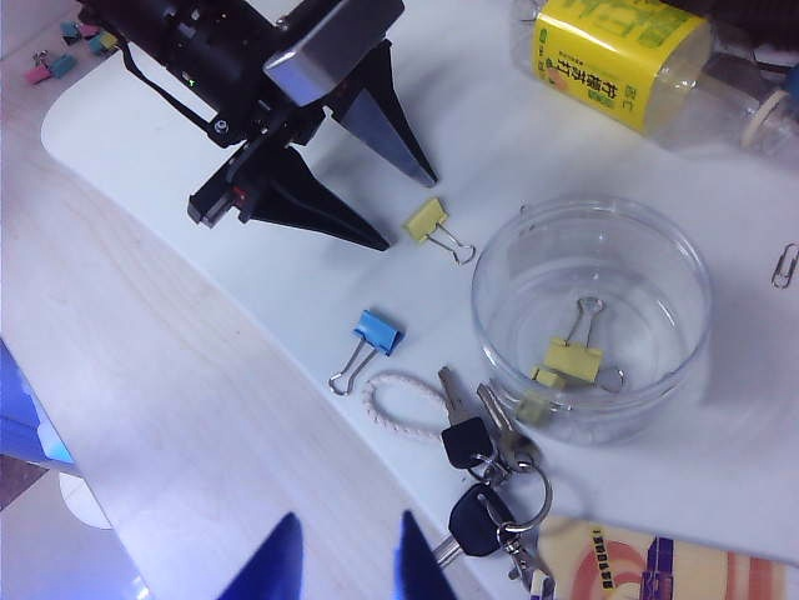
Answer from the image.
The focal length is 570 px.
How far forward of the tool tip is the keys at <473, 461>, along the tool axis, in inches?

Roughly 5.0 inches.

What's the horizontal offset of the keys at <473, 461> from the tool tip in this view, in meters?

Approximately 0.038 meters right.

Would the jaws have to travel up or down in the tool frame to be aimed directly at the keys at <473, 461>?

It's down.

